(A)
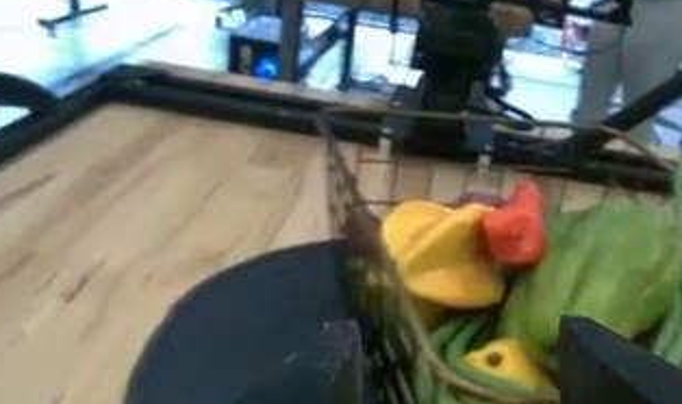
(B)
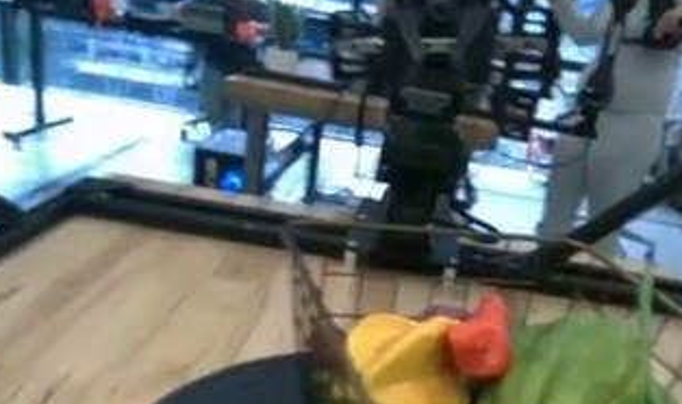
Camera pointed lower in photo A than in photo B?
yes
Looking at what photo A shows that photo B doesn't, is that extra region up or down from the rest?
down
